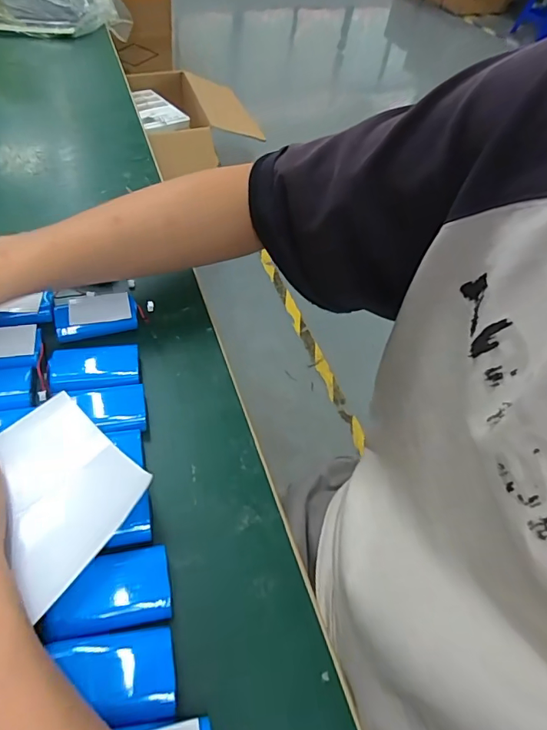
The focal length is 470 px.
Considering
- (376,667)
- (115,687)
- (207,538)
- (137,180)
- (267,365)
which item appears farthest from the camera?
(267,365)

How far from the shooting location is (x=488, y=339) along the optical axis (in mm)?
281

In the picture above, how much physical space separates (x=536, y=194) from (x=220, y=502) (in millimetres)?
260

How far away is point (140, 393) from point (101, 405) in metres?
0.030

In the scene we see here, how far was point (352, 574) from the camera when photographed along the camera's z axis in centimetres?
40.2

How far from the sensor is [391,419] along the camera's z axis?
1.400 feet

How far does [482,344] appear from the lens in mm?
285

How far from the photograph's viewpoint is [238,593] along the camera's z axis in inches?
12.05

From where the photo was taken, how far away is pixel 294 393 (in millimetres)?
1248

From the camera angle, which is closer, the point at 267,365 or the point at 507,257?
the point at 507,257

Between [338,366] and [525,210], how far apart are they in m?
1.028

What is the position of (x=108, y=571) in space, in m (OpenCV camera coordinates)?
(-0.096, 0.115, 0.278)

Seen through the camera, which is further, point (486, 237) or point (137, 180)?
point (137, 180)

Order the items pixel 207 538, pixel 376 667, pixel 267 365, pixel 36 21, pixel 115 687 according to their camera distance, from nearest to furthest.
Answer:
pixel 115 687, pixel 207 538, pixel 376 667, pixel 36 21, pixel 267 365

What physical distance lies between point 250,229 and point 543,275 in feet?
0.712

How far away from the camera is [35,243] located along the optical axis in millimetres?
311

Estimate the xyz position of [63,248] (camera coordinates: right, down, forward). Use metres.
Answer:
(-0.155, -0.086, 0.318)

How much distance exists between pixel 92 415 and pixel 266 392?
0.924 metres

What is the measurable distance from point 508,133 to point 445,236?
0.220 feet

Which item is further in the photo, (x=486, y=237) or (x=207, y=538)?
(x=207, y=538)

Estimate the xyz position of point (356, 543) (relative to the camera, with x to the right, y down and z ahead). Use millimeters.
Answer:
(63, 141, 424)

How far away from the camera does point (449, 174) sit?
0.285 m

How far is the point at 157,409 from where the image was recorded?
1.170 feet
